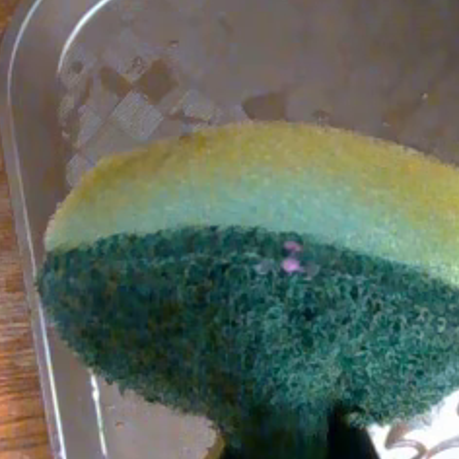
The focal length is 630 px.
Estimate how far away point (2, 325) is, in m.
0.198
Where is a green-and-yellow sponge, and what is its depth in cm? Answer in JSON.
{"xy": [279, 273], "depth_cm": 6.6}
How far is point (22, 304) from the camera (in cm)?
19.8
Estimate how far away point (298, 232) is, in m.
0.066
